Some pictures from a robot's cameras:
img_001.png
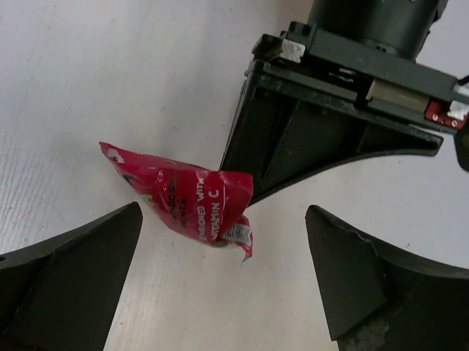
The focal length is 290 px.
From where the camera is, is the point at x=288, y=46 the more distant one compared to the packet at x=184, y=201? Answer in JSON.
{"answer": false}
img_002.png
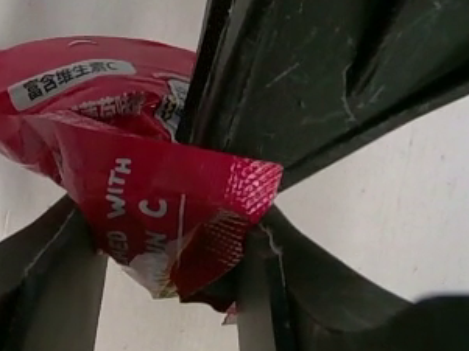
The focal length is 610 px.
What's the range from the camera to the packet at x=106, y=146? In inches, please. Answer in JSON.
{"answer_in": 4.5}
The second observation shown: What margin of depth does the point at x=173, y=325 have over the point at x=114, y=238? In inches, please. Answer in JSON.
{"answer_in": 5.1}
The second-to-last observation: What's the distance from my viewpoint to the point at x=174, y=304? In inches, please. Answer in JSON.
{"answer_in": 9.5}
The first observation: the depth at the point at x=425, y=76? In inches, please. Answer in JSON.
{"answer_in": 4.7}
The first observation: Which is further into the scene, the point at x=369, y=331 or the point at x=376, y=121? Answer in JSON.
{"answer": "point at x=376, y=121"}
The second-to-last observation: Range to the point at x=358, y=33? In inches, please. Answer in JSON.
{"answer_in": 4.8}
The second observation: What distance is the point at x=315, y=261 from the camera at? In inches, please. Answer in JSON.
{"answer_in": 3.7}
